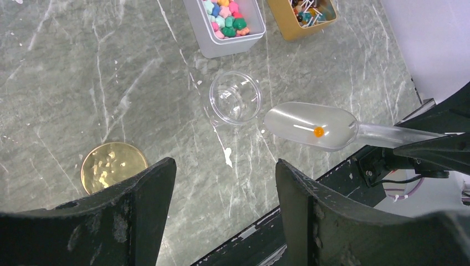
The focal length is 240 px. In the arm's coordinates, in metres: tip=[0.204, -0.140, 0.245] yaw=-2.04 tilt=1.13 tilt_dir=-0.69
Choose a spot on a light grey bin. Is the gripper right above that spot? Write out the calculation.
Light grey bin: pixel (216, 47)
Going straight down, the gripper lands at: (165, 172)
Error right in the picture ≈ 0.059 m
Error up in the picture ≈ 0.196 m
Picture right, in the arm's axes = (cos(yaw), sin(yaw)) = (cos(-2.04), sin(-2.04)) = (-0.452, -0.892)
Picture up, in the arm's axes = (-sin(yaw), cos(yaw)) = (0.892, -0.452)
Move = error right · picture right + error up · picture up = 0.059 · (-0.452, -0.892) + 0.196 · (0.892, -0.452) = (0.148, -0.141) m
Target = tip + move = (0.204, -0.140) + (0.148, -0.141) = (0.352, -0.281) m
Distance to move = √(0.148² + (-0.141)²) = 0.204 m
Lined up (within 0.02 m)? 0.204 ≥ 0.02, so no
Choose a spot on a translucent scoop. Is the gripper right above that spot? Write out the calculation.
Translucent scoop: pixel (322, 127)
Going straight down, the gripper lands at: (165, 172)
Error right in the picture ≈ 0.166 m
Error up in the picture ≈ 0.056 m
Picture right, in the arm's axes = (cos(yaw), sin(yaw)) = (cos(-2.04), sin(-2.04)) = (-0.452, -0.892)
Picture up, in the arm's axes = (-sin(yaw), cos(yaw)) = (0.892, -0.452)
Move = error right · picture right + error up · picture up = 0.166 · (-0.452, -0.892) + 0.056 · (0.892, -0.452) = (-0.025, -0.173) m
Target = tip + move = (0.204, -0.140) + (-0.025, -0.173) = (0.179, -0.313) m
Distance to move = √((-0.025)² + (-0.173)²) = 0.175 m
Lined up (within 0.02 m)? 0.175 ≥ 0.02, so no
